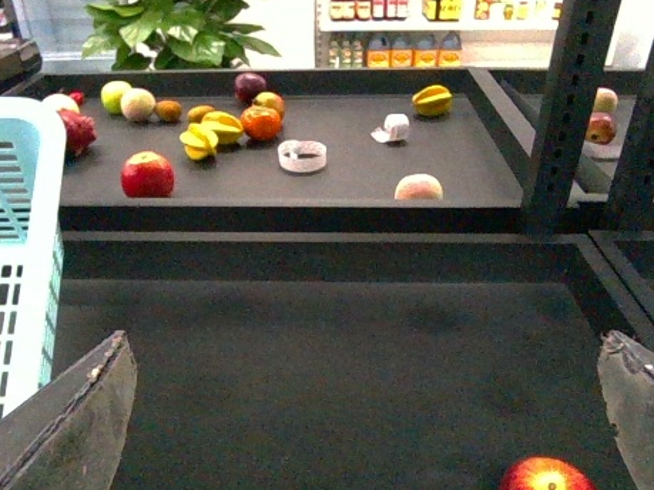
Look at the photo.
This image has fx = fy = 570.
So how far away from us is pixel (207, 485) in this picture? Answer in millimeters. A rough figure will do.
Answer: 557 millimetres from the camera.
Camera-wise, pixel (644, 460) or pixel (472, 107), which is closer?
Answer: I'd say pixel (644, 460).
Compare the depth of pixel (34, 470) and pixel (637, 395); which is closer to the camera?
Answer: Closer: pixel (34, 470)
Estimate the distance from the camera to pixel (113, 147). Answer in millimeters. A rough figure will do.
Answer: Pixel (113, 147) sits about 1211 millimetres away.
Can you tell how far pixel (586, 331) is from the camera? Answer in millimeters. A rough figure will do.
Answer: It's about 734 millimetres away.
Using depth, how far is pixel (586, 331) from pixel (34, 470)? Answer in millimeters. A rough figure will do.
Answer: Around 763 millimetres.
